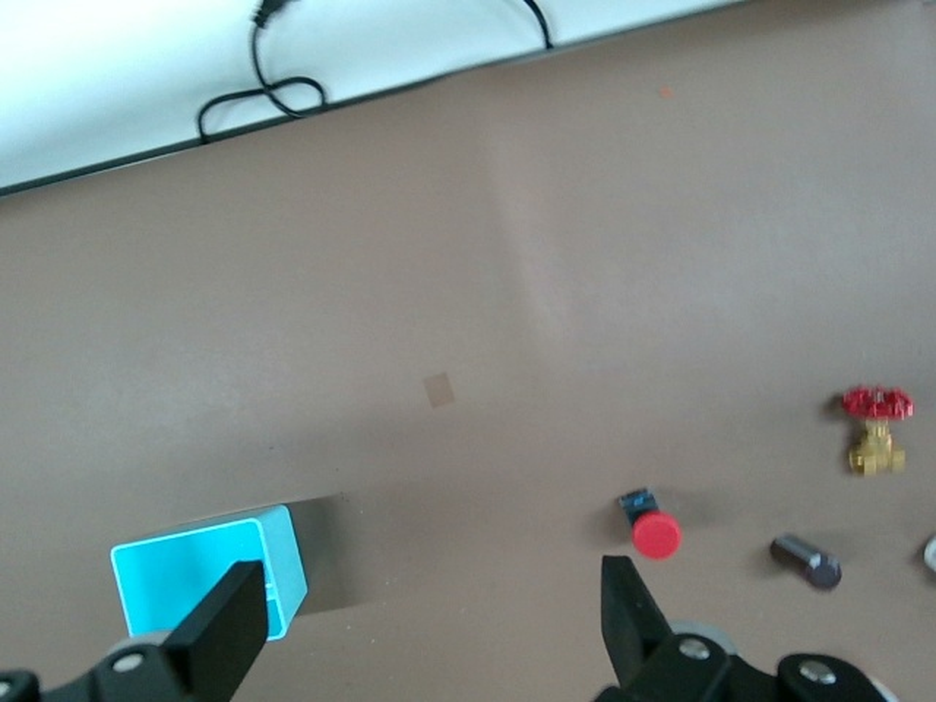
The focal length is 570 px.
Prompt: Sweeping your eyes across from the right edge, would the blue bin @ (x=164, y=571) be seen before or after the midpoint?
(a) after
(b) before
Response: a

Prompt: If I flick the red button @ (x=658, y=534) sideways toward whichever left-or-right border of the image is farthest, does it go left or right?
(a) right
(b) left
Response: b

